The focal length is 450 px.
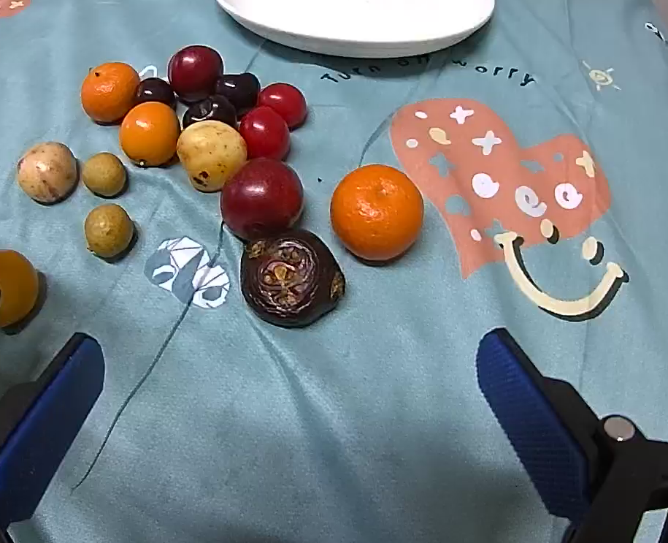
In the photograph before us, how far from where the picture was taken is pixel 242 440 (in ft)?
0.586

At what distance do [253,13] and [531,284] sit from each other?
31.0 cm

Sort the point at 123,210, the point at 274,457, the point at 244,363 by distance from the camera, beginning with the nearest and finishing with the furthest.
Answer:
the point at 274,457
the point at 244,363
the point at 123,210

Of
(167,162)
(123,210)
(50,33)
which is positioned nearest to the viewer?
(123,210)

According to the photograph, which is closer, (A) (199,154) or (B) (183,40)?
(A) (199,154)

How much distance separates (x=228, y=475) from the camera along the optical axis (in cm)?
17.1

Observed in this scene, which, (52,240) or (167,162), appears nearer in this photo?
(52,240)

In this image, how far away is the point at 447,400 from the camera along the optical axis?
7.49 inches

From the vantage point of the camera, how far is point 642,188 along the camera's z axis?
0.249 meters

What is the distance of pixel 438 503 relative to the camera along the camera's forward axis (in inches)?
6.57

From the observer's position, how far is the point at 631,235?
9.11 inches

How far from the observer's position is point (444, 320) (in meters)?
0.210

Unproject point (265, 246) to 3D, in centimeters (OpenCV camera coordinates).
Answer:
(-3.1, -1.1, 20.4)

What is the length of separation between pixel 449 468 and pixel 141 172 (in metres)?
0.228

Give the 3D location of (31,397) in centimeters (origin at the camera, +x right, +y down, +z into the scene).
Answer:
(-5.9, 2.8, 7.3)

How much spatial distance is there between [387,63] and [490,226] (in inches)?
6.45

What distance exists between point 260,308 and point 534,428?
0.448ft

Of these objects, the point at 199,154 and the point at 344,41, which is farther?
the point at 344,41

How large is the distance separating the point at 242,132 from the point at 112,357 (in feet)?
0.466

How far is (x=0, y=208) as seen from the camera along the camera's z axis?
23.1 centimetres

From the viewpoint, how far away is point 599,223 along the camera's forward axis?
0.772ft

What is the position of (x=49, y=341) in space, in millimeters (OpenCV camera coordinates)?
(-141, 40, 192)

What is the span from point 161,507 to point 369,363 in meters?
0.111
